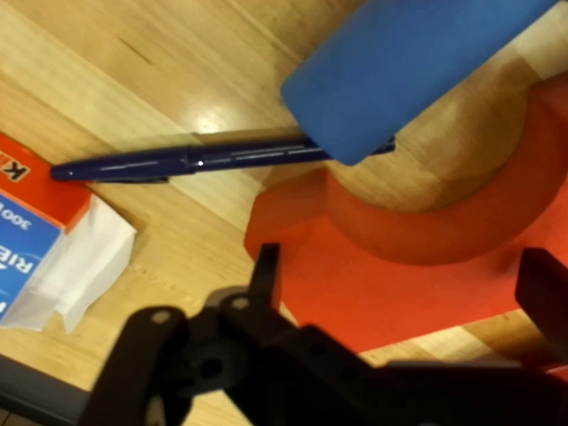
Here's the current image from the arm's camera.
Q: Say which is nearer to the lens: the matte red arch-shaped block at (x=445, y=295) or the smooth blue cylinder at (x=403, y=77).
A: The smooth blue cylinder
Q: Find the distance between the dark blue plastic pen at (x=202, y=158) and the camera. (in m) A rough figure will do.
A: 0.18m
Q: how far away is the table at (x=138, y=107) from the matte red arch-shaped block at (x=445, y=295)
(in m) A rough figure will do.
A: 0.14m
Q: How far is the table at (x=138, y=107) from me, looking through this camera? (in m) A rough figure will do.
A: 0.18m
